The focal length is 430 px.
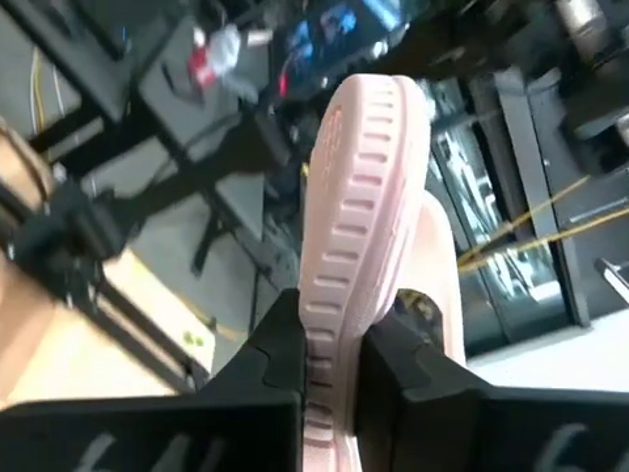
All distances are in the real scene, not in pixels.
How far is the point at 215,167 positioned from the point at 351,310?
0.466 metres

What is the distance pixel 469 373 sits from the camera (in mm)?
66

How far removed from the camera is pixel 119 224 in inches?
22.50

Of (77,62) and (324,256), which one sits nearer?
(324,256)

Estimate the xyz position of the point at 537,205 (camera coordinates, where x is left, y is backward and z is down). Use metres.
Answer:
(-2.200, -4.311, -0.305)

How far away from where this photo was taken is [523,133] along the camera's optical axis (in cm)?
386.7

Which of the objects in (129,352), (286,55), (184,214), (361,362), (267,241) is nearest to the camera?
(361,362)

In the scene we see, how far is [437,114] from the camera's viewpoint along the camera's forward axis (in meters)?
3.955

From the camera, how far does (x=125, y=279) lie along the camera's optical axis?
75.6 cm

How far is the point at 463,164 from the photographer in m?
4.176

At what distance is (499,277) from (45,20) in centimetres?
510.1

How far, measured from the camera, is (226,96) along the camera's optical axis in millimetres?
1234

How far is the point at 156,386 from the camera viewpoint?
726 millimetres

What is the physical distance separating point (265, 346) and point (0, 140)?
74.7cm

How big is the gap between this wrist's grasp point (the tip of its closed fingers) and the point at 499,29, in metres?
0.230

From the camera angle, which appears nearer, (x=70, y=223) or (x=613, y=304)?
(x=70, y=223)

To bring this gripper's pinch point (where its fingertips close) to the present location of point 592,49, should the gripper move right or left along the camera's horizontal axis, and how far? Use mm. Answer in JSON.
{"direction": "right", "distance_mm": 140}

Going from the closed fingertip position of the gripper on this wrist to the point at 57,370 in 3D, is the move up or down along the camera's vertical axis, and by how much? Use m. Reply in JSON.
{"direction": "down", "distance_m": 0.168}

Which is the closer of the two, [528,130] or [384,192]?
[384,192]

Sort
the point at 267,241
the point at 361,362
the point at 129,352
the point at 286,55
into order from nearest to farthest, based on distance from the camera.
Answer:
the point at 361,362 < the point at 129,352 < the point at 286,55 < the point at 267,241

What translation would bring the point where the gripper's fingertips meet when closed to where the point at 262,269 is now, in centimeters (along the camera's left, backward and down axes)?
(45.0, -350.3, 26.7)

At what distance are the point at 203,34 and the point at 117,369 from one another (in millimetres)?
1003

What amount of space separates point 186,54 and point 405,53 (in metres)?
0.872

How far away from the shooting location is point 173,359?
77.7 cm

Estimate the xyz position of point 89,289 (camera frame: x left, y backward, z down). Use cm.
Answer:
(35.2, -63.9, 8.3)

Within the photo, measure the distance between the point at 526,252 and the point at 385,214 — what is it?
5.299 metres

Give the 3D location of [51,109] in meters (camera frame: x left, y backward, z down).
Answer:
(1.252, -1.928, -0.603)
